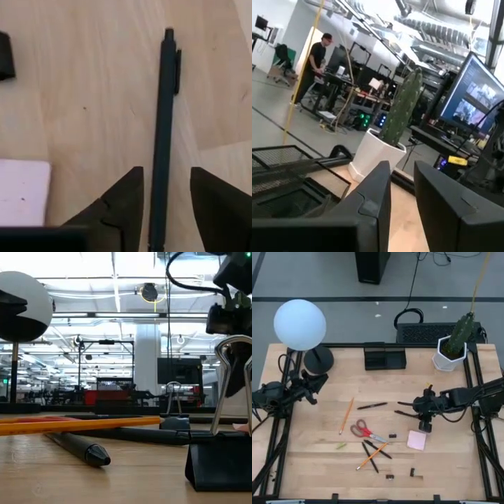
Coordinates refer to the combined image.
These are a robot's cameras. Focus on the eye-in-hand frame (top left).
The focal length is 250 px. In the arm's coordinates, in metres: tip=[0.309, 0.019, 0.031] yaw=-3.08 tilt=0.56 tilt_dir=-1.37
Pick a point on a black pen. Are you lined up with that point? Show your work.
Black pen: pixel (161, 141)
Spot straight below the gripper: (166, 178)
Offset right in the image ≈ -0.003 m
Offset up in the image ≈ 0.022 m
Image right, in the arm's axes = (cos(yaw), sin(yaw)) = (cos(-3.08), sin(-3.08)) = (-0.998, -0.062)
Image up, in the arm's axes = (-sin(yaw), cos(yaw)) = (0.062, -0.998)
Move = offset right × image right + offset up × image up = -0.003 × (-0.998, -0.062) + 0.022 × (0.062, -0.998) = (0.004, -0.022) m
Target = tip + move = (0.309, 0.019) + (0.004, -0.022) = (0.313, -0.003) m
Length of the move = √(0.004² + (-0.022)²) = 0.022 m
Lined up (within 0.02 m)? 0.022 ≥ 0.02, so no
